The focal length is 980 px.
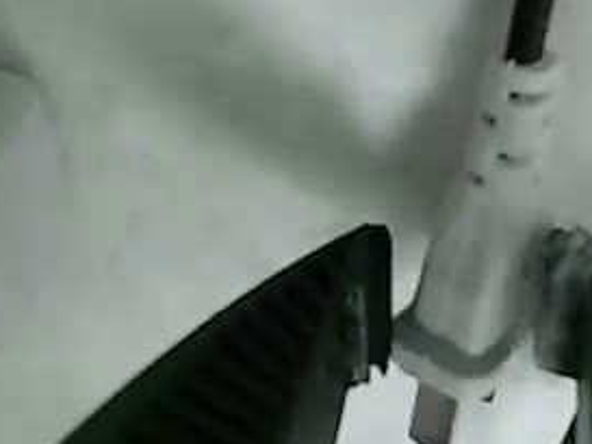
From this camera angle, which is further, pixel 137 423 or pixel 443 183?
pixel 443 183

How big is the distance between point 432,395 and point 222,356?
35 mm

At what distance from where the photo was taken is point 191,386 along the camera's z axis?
4.14 inches

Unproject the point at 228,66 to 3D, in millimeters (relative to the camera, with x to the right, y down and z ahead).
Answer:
(-8, -19, 121)

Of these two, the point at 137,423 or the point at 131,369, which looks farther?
the point at 131,369

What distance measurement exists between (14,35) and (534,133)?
2.52 inches

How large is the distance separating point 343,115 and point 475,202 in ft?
0.067

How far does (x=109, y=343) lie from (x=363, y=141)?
0.192ft

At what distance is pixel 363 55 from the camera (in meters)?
0.117

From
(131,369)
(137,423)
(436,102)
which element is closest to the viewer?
(137,423)

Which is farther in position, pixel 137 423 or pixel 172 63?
pixel 172 63

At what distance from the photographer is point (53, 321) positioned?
0.523 ft

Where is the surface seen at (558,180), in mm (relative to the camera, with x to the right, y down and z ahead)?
(34, -5, 126)

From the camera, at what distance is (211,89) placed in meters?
0.124

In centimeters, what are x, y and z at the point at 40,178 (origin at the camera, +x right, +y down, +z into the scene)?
(-3.3, -0.6, 13.4)

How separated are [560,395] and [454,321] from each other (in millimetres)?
39

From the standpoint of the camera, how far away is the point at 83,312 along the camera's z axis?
6.17 inches

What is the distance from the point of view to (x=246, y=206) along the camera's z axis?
137 millimetres

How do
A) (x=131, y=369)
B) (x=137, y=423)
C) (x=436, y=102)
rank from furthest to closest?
(x=131, y=369) → (x=436, y=102) → (x=137, y=423)

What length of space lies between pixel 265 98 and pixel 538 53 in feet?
0.115

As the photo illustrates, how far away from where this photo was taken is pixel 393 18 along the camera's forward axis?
113 millimetres

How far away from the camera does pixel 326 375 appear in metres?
0.115

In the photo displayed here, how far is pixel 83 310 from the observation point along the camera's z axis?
0.156 metres
